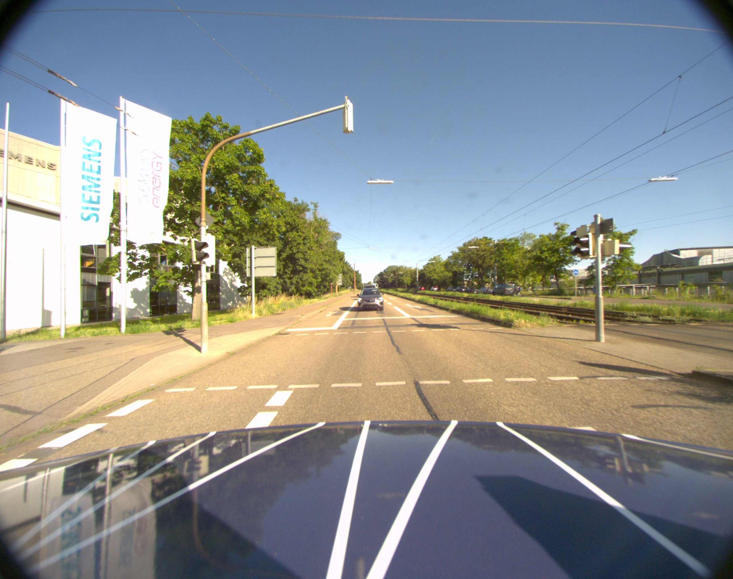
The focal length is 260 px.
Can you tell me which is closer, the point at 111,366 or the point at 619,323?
the point at 111,366

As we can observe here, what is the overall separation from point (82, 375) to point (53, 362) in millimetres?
2117

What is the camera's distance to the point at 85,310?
20.5 meters

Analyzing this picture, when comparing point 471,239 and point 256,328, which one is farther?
point 471,239

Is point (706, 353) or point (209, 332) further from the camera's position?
point (209, 332)

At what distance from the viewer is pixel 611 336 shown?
7.75 m

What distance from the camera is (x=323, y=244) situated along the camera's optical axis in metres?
32.8

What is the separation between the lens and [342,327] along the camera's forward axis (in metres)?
11.7

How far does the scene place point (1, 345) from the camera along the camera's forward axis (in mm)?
9696

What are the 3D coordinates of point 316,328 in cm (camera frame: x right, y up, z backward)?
(-231, -161, -1143)

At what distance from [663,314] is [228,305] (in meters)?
44.2

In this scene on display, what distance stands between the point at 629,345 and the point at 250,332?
12.2 m

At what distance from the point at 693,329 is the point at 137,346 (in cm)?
1829

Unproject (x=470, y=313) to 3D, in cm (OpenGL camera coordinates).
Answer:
(533, -109, -1337)

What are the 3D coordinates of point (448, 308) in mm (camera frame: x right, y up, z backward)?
(5238, -1070, -16724)

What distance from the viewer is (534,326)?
9.20 meters

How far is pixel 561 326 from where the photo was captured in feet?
32.2

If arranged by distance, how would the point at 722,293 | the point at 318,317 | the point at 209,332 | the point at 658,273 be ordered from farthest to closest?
1. the point at 658,273
2. the point at 722,293
3. the point at 318,317
4. the point at 209,332

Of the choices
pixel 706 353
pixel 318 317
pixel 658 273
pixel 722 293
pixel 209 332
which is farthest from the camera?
pixel 658 273

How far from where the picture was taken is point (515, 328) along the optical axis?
9.16 metres

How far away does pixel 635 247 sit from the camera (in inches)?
1166

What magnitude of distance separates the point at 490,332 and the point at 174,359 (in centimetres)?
971

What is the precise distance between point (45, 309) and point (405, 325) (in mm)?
23858
